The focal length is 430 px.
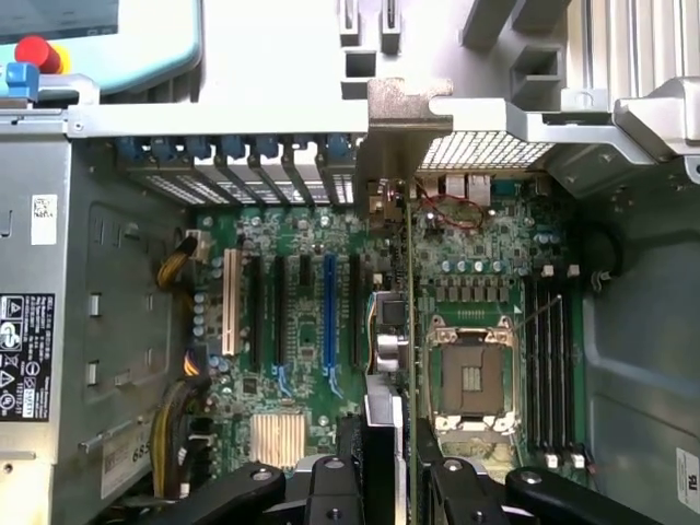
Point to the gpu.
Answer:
(392, 328)

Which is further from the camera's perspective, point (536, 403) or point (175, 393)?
point (536, 403)

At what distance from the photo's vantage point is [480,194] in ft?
1.088

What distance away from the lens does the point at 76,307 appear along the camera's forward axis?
22.7cm

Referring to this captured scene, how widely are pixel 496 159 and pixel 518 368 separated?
0.168 meters

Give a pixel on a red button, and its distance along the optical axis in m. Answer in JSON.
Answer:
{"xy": [38, 54], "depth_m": 0.344}

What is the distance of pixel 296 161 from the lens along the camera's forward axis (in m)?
0.259

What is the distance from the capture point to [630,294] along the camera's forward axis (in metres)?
0.292

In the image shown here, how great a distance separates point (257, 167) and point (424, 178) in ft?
0.477

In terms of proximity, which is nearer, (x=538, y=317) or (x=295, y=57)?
(x=538, y=317)

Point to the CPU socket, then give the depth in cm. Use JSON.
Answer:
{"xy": [473, 378], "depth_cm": 34.9}

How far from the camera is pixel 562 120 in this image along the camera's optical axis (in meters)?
0.228

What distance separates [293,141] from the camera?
10.03 inches

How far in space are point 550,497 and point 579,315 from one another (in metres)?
0.304

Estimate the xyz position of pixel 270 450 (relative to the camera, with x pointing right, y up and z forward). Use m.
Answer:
(-0.064, -0.148, 0.348)

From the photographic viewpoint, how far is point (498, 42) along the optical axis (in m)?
0.385

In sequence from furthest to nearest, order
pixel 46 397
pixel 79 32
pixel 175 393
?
1. pixel 79 32
2. pixel 175 393
3. pixel 46 397

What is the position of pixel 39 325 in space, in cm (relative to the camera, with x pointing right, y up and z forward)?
(-15.7, -2.9, 21.6)

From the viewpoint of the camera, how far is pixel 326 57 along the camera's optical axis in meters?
0.390

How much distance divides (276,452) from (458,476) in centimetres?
28.9
